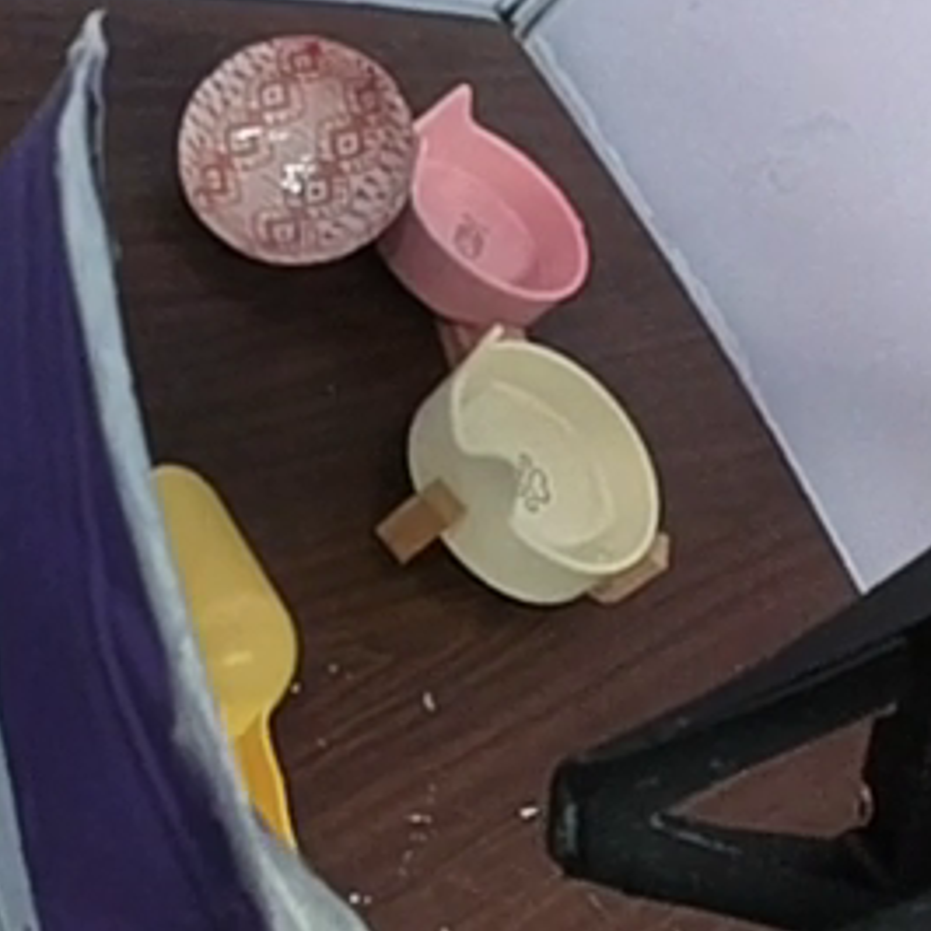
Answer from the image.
Prompt: the red patterned bowl how wide
Response: 11.7 cm

Prompt: Checking: how far is the red patterned bowl from my camera right now?
Response: 57.8 cm

Prompt: The scoop located at column 246, row 638 from the red patterned bowl located at column 302, row 127, distance?
Response: 29.4 cm

